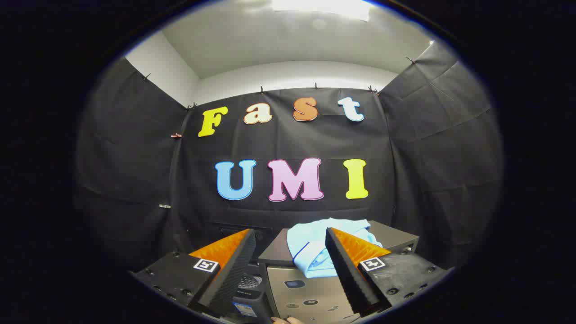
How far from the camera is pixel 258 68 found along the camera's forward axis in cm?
134.6

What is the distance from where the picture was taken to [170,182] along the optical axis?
0.961 metres

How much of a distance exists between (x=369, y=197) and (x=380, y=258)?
3.049ft

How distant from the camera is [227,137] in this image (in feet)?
3.524

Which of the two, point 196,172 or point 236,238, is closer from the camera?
point 236,238

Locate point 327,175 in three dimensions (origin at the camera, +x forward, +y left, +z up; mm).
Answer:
(926, -232, -56)

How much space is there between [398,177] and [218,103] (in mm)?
1714

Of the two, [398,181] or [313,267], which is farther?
[398,181]

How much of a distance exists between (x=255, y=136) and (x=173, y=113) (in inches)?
39.39

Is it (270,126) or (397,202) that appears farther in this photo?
(270,126)

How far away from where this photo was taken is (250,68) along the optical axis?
4.479 feet

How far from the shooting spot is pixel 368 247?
91 mm

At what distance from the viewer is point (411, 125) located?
27.89 inches

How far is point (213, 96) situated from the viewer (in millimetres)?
1301

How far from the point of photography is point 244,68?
137.8 centimetres

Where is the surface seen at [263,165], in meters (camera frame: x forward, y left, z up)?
(0.987, 0.185, 0.018)

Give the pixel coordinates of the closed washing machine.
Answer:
(310, 292)

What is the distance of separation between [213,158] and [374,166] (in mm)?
1193
